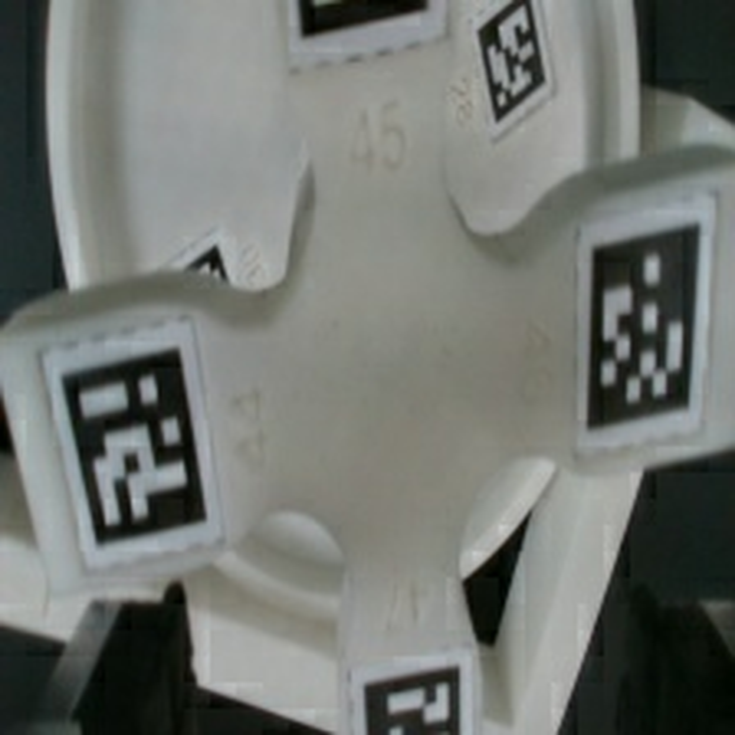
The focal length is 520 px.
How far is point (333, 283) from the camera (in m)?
0.09
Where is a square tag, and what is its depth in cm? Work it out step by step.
Position in the image: (129, 408)
Endpoints: (62, 460), (204, 431)
Size in the image = √((204 - 62)² + (460 - 431)²) = 145 px
Physical size ≈ 2.4 cm
Distance from the camera = focal length · physical size / size in the image = 520 · 2.4 / 145 = 8.6 cm
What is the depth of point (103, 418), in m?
0.09
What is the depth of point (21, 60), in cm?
17.6
